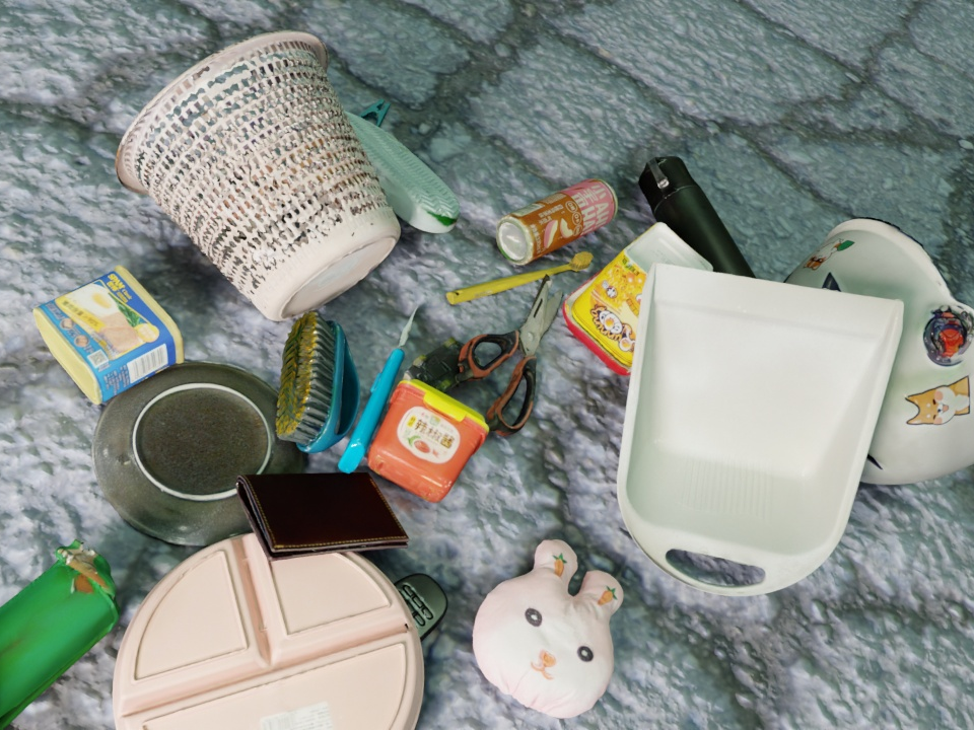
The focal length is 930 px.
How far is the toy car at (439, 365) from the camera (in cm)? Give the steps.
Edges: (406, 373), (466, 372)
Real span across the line of sight ~ 5.8 cm
Apparent span = sqrt((466 - 406)**2 + (373 - 372)**2) = 60 px
Distance = focal length * real span / apparent span = 930 * 5.8 / 60 = 89.9 cm
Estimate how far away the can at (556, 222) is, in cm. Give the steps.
Edges: (499, 248), (614, 192)
Real span across the line of sight ~ 14.3 cm
Apparent span = sqrt((614 - 499)**2 + (248 - 192)**2) = 128 px
Distance = focal length * real span / apparent span = 930 * 14.3 / 128 = 103.9 cm
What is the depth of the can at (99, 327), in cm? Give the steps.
Edges: (57, 361), (161, 307)
Real span across the line of sight ~ 10.1 cm
Apparent span = sqrt((161 - 57)**2 + (361 - 307)**2) = 117 px
Distance = focal length * real span / apparent span = 930 * 10.1 / 117 = 80.3 cm
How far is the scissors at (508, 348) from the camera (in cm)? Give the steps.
Edges: (546, 276), (505, 435)
Real span across the line of sight ~ 16.6 cm
Apparent span = sqrt((546 - 505)**2 + (435 - 276)**2) = 164 px
Distance = focal length * real span / apparent span = 930 * 16.6 / 164 = 94.1 cm
